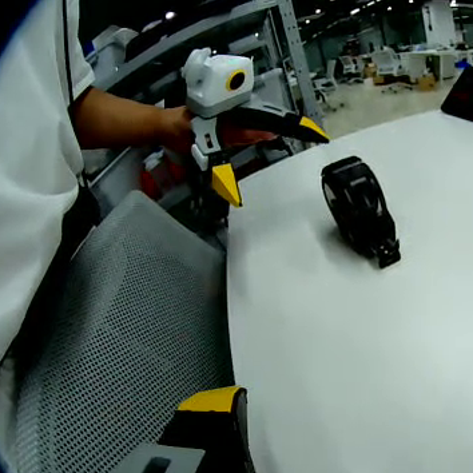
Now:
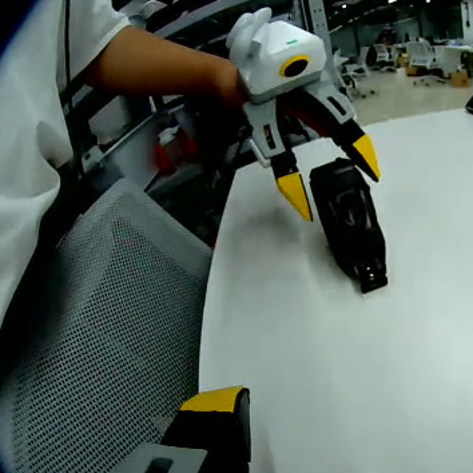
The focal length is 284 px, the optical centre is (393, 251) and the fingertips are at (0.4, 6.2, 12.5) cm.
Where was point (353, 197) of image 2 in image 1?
[365, 184]
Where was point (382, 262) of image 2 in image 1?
[394, 240]
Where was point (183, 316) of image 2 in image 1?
[204, 316]
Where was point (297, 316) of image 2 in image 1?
[312, 304]
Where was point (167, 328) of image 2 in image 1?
[188, 328]
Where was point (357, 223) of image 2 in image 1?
[372, 207]
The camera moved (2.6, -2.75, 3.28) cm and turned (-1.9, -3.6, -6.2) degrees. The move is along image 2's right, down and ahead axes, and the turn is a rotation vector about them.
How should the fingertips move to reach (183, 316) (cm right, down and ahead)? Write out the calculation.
Same point in image 1: (204, 316)
Lens distortion: too large to triangulate
Estimated depth: about 23.7 cm
Right of the camera: about -22.4 cm
Down from the camera: about 6.9 cm
Offset = (right, down, depth) - fingertips = (-22.4, 6.9, 23.7) - (0.4, 6.2, 12.5) = (-22.8, 0.7, 11.2) cm
Is that point where the fingertips would close? no
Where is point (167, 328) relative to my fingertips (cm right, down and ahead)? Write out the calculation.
Same point in image 1: (188, 328)
Lens distortion: too large to triangulate
Estimated depth: about 20.9 cm
Right of the camera: about -22.5 cm
Down from the camera: about 7.7 cm
Offset = (right, down, depth) - fingertips = (-22.5, 7.7, 20.9) - (0.4, 6.2, 12.5) = (-22.9, 1.5, 8.4) cm
Is that point where the fingertips would close? no
